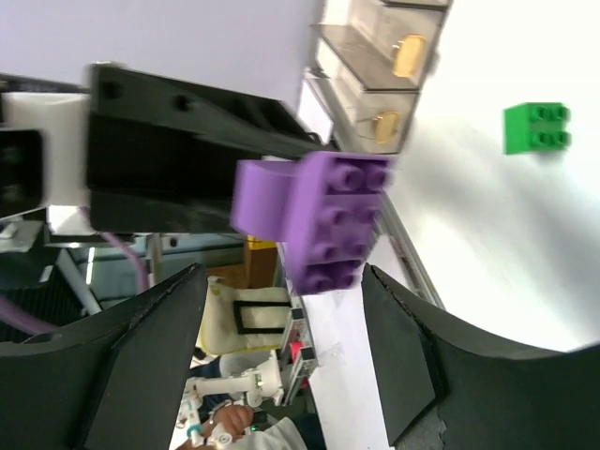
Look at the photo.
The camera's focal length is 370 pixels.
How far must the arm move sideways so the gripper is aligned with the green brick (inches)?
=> right: 6.2in
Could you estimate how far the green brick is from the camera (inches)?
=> 9.3in
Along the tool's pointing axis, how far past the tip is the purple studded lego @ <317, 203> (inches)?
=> 0.5in
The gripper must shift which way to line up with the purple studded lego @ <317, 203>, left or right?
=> right
